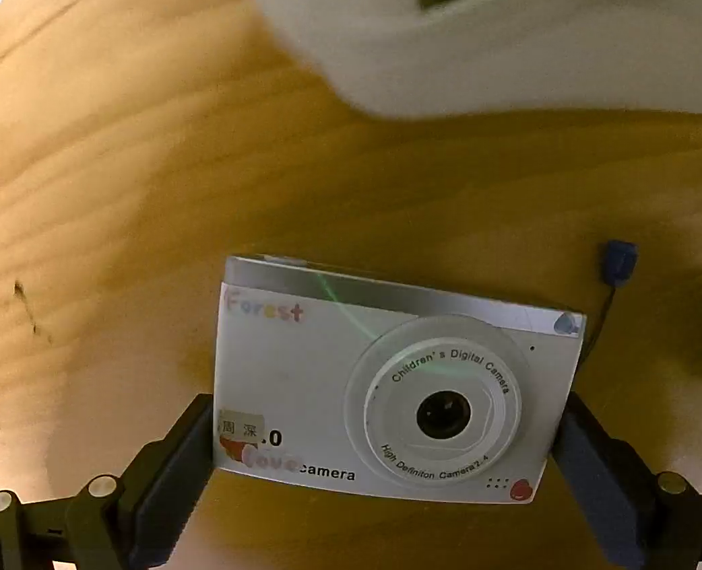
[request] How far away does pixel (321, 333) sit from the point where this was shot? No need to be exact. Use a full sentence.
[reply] Pixel (321, 333) sits 8cm from the camera.
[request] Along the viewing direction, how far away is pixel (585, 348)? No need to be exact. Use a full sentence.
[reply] Along the camera's viewing axis, pixel (585, 348) is 10cm out.
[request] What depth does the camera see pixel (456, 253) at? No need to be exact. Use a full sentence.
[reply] Measured from the camera, pixel (456, 253) is 10cm away.
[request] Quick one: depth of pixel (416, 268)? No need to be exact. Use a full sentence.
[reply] The camera is separated from pixel (416, 268) by 10cm.
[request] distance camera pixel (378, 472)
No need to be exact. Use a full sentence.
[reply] The camera is separated from pixel (378, 472) by 8cm.
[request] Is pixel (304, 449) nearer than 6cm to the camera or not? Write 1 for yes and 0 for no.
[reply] 0
